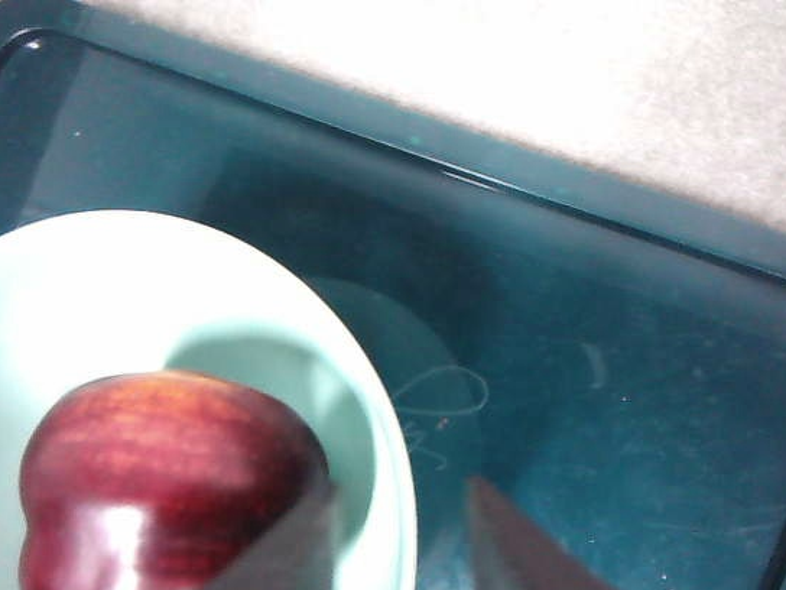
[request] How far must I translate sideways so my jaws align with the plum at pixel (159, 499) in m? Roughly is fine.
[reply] 0.04 m to the left
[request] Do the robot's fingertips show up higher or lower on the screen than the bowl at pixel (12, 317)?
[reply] lower
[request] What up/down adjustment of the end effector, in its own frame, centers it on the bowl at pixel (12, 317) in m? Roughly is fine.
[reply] 0.03 m up
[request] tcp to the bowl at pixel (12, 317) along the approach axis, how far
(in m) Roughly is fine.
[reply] 0.03 m
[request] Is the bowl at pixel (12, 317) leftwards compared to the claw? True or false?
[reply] true
